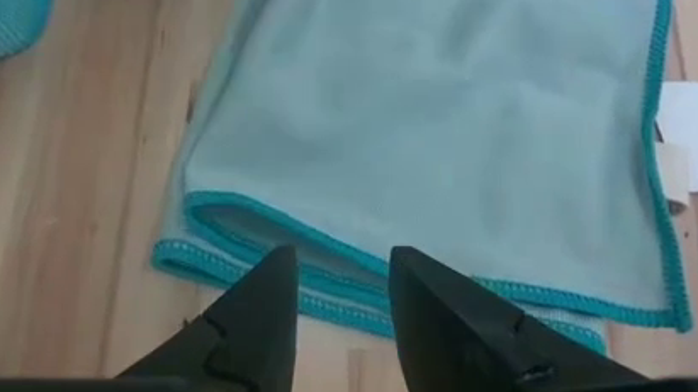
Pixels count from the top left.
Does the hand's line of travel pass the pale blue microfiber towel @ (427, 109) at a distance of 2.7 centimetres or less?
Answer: no
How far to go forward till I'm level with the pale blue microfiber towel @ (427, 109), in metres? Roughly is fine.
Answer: The pale blue microfiber towel @ (427, 109): 0.11 metres.
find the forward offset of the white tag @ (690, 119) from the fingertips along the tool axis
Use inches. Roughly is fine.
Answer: Approx. 5 inches.
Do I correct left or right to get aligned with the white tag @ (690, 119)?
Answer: My answer: right.
